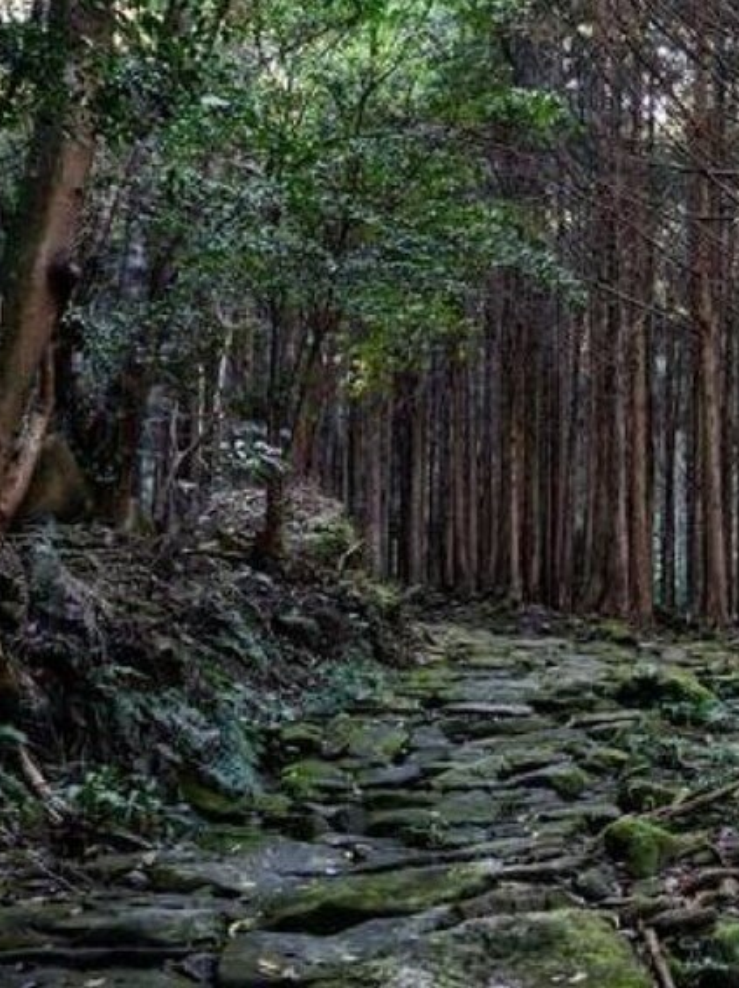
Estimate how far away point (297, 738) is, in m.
9.078
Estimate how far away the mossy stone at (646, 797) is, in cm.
725.0
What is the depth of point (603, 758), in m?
8.672
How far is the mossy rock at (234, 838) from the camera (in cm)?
685.9
